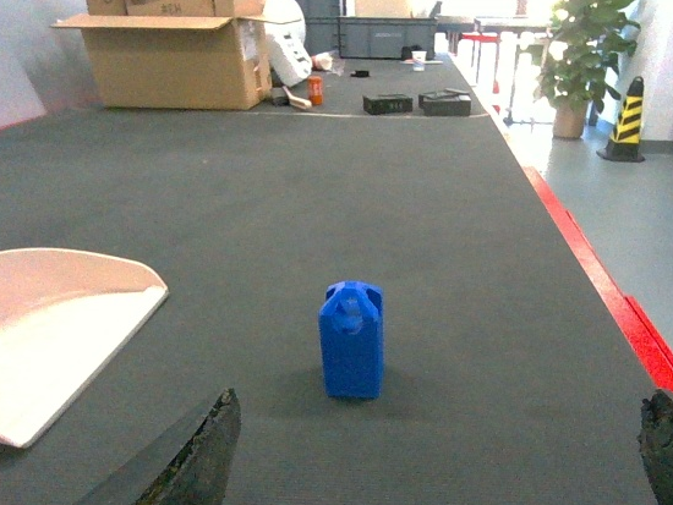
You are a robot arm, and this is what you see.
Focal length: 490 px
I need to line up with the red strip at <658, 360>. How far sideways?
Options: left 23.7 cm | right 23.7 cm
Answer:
right 23.7 cm
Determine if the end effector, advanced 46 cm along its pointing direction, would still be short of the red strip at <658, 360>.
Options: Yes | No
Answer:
No
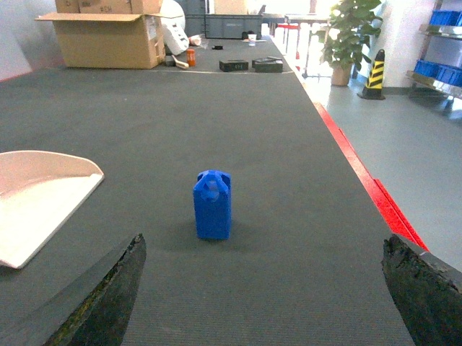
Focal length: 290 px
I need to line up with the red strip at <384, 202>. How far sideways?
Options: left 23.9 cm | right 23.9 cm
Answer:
right 23.9 cm
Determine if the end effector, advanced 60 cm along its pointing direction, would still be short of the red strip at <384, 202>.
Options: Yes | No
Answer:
No
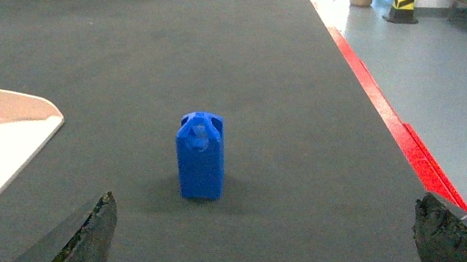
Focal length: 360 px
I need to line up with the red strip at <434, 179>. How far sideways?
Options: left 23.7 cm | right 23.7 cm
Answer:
right 23.7 cm
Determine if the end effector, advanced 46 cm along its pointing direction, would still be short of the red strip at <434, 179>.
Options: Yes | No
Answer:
No
